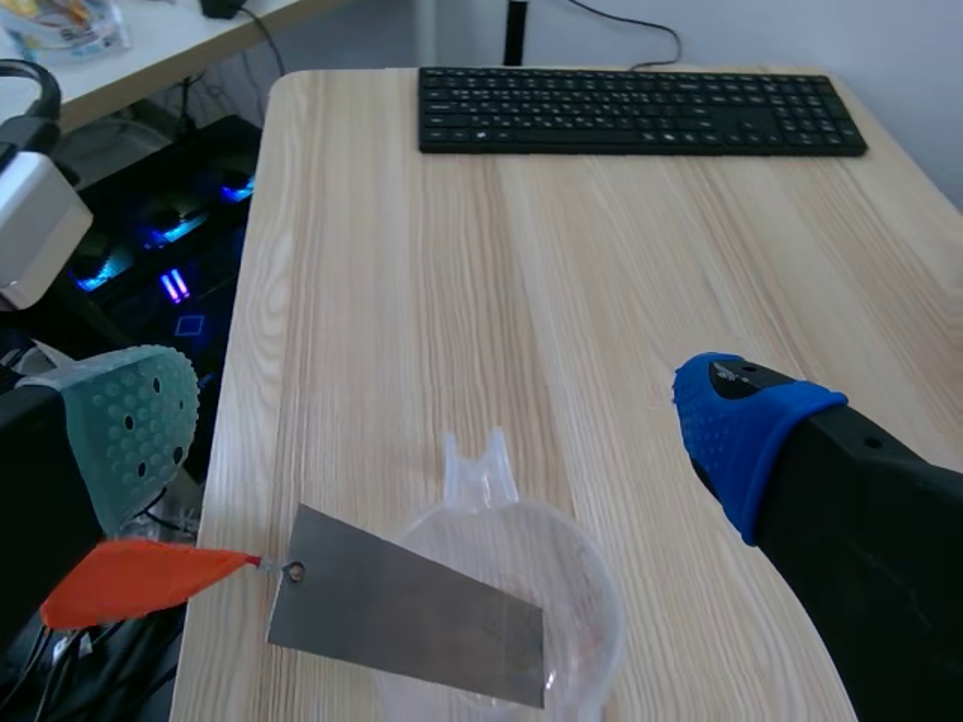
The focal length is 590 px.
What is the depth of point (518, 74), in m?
0.564
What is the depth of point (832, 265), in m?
0.456
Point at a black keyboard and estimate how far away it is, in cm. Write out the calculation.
Pixel: (641, 112)
Opposite edges: (417, 110), (850, 113)
Size in pixels = sqrt((850 - 417)**2 + (113 - 110)**2) = 433 px
Real size ~ 41.6 cm
Distance = focal length * real size / size in pixels = 590 * 41.6 / 433 = 56.7 cm
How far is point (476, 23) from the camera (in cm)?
85.8
